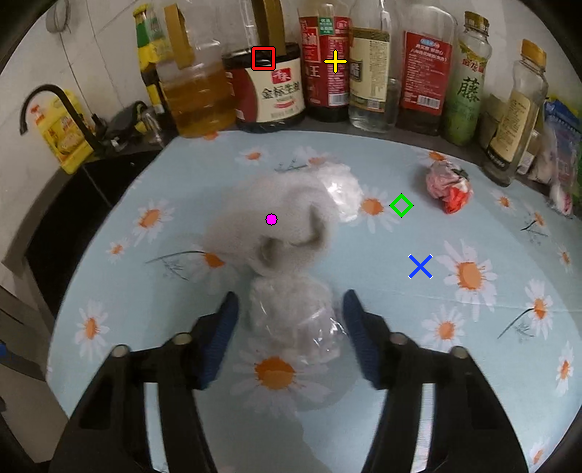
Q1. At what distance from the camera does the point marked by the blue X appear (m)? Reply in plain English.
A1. The depth is 0.142 meters.

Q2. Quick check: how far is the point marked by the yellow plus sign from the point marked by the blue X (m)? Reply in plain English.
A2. Roughly 0.237 meters in a straight line.

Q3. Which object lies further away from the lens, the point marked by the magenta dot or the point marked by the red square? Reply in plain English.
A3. the point marked by the red square

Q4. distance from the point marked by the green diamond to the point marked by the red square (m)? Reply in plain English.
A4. ~0.212 meters

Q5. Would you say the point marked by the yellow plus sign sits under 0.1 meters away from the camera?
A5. no

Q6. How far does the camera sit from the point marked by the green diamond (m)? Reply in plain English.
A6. Looks like 0.175 meters.

